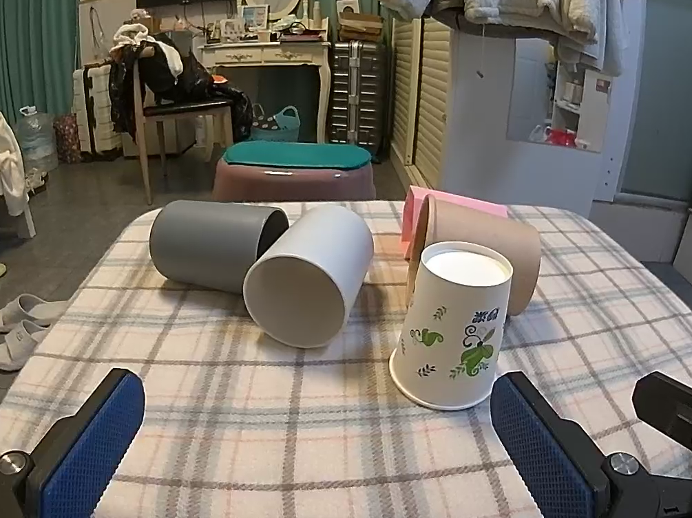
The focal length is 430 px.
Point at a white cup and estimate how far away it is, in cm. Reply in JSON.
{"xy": [308, 285], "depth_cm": 26.1}
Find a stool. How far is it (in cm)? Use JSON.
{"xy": [295, 179], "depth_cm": 79.3}
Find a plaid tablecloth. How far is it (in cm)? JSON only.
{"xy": [305, 444], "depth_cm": 21.4}
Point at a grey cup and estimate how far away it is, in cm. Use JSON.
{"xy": [212, 247], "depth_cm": 31.2}
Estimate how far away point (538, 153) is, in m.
1.239
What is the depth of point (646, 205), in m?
1.330
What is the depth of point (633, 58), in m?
1.067
